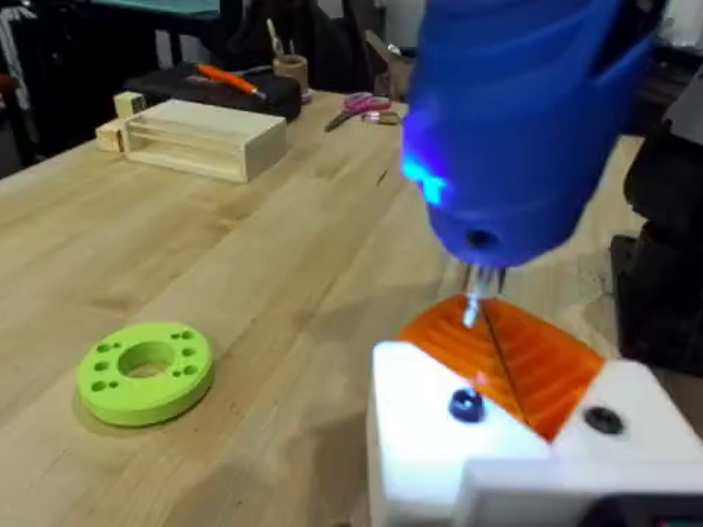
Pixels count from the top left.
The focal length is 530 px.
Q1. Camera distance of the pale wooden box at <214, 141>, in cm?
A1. 66.5 cm

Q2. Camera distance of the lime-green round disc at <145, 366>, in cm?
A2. 38.6 cm

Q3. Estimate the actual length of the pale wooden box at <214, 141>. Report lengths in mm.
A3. 213 mm

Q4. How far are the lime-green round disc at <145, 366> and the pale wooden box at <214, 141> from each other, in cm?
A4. 36.2 cm

